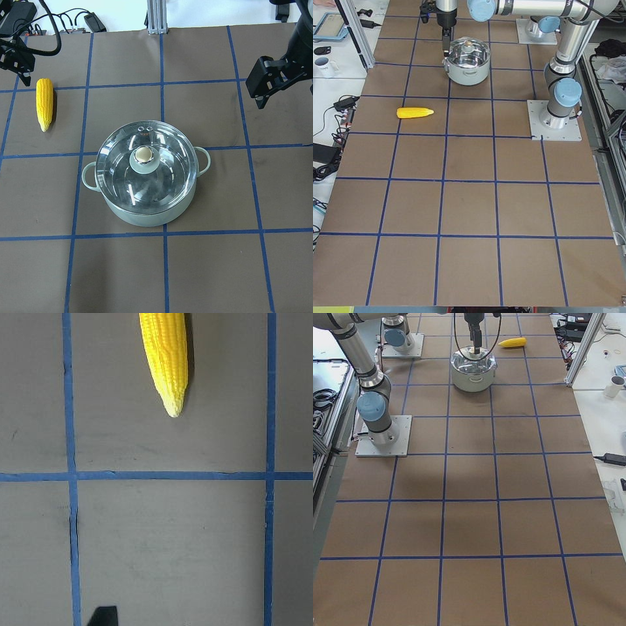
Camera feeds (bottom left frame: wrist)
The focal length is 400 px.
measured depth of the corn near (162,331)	43.2 centimeters
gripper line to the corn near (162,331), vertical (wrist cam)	up by 17.4 centimeters
